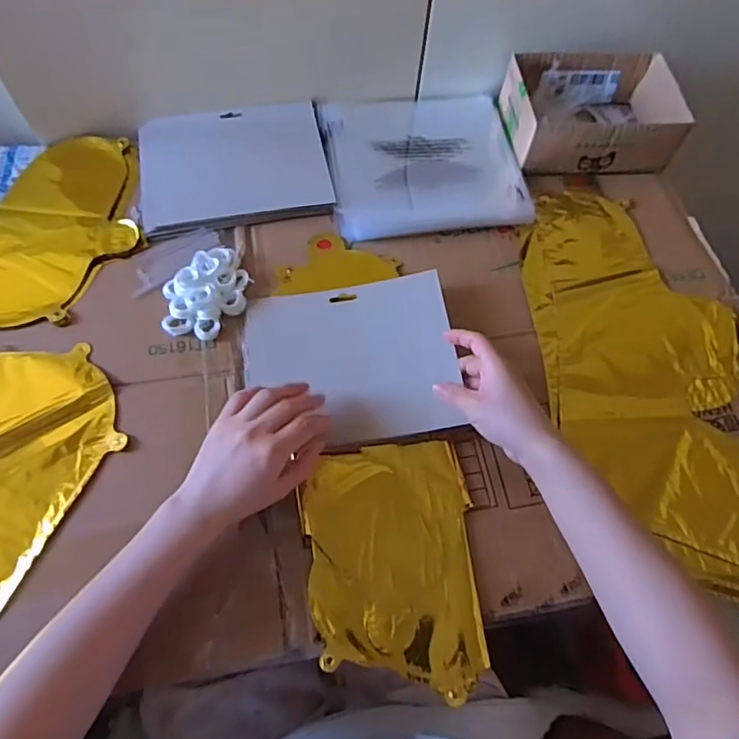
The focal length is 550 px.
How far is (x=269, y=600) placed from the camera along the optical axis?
45.5cm

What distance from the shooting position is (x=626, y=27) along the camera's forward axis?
2.344ft

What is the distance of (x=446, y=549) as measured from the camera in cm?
46.8

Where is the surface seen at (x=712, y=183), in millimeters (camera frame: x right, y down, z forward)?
(807, -437, 1305)

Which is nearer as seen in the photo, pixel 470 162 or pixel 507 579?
pixel 507 579

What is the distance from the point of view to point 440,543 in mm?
469

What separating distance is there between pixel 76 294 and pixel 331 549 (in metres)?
0.360

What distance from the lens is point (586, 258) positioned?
0.608 metres

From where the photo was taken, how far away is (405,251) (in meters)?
0.605

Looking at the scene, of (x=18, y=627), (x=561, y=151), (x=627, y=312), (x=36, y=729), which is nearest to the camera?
(x=36, y=729)

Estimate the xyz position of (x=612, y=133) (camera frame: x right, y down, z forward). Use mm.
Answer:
(271, -263, 617)

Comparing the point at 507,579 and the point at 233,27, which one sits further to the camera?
the point at 233,27

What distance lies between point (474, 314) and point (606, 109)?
13.98 inches

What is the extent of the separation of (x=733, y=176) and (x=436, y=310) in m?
1.127

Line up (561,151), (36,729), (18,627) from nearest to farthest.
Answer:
(36,729) < (18,627) < (561,151)

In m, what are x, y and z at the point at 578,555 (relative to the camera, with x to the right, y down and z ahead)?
(0.165, 0.147, 0.439)

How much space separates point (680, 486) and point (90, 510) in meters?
0.531

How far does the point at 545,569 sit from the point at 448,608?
0.310 feet

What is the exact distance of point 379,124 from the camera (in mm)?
677

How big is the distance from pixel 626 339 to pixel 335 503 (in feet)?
1.106

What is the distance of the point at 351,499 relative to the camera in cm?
48.2

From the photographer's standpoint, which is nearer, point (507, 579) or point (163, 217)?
point (507, 579)

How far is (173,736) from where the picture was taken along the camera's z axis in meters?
0.579
